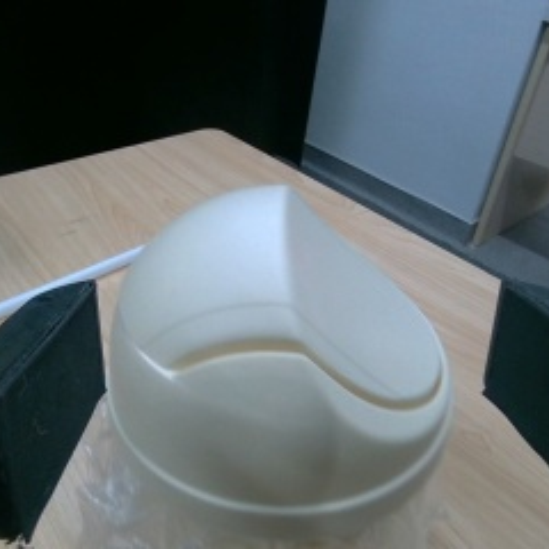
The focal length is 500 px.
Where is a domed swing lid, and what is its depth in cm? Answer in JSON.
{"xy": [280, 353], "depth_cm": 13.6}
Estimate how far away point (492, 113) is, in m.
1.405
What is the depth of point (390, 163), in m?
1.753
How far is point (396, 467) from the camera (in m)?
0.151
